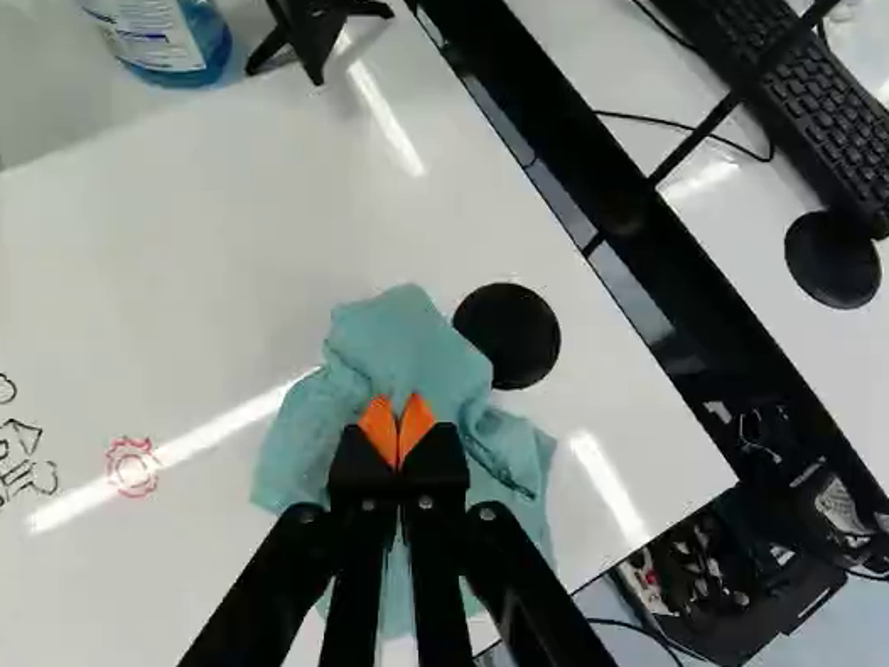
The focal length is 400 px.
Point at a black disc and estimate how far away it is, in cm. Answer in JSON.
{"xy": [506, 338], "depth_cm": 33.0}
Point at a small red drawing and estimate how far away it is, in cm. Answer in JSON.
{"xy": [134, 468], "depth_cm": 31.0}
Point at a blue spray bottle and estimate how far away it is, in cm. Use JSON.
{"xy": [149, 7], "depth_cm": 30.6}
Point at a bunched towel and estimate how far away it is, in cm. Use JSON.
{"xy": [395, 341], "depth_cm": 20.1}
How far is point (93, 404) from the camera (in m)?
0.320
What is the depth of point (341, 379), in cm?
20.0
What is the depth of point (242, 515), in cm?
30.3
